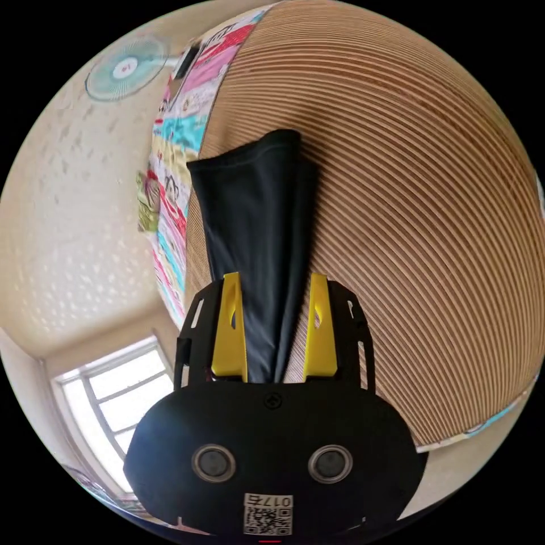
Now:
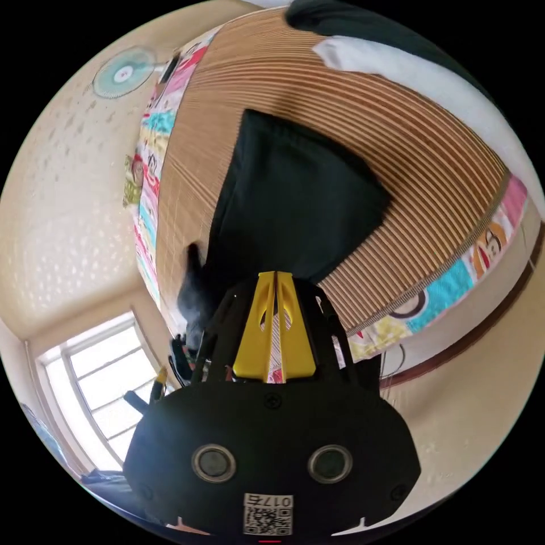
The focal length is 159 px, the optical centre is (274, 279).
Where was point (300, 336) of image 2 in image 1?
moved
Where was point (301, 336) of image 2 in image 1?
moved
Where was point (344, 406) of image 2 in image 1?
on the gripper
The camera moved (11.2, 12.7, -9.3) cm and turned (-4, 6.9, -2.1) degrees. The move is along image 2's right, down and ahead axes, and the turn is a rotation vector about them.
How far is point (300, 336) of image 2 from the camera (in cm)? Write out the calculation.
In image 1: it moved, so can't triangulate
Depth ≈ 7.3 cm
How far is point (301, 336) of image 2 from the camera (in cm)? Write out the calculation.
In image 1: it moved, so can't triangulate
Depth ≈ 7.3 cm
